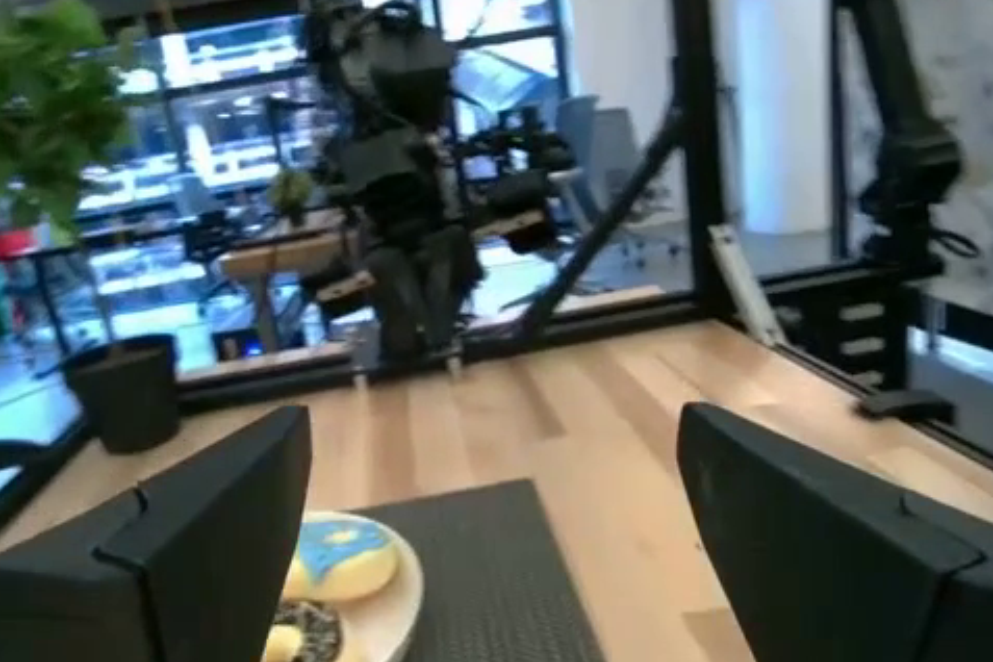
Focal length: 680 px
Question: Could you tell me how far to the left or right the blue donut at pixel <334, 561> is from the fingers (mm)? Leave out the unit. Use signs: + is left.
Answer: 68

Question: Check the wrist cam and decide if the hand goes up or down to aim at the blue donut at pixel <334, 561>.
Answer: down

Question: How far does the hand need to go straight ahead to be even with the blue donut at pixel <334, 561> (mm)? Leave out the unit.
Answer: 206

